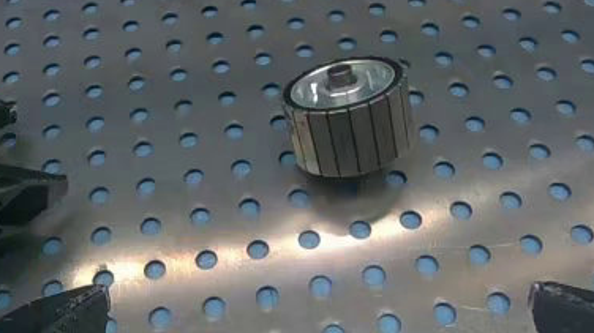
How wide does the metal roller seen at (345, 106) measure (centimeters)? 4.0 centimeters
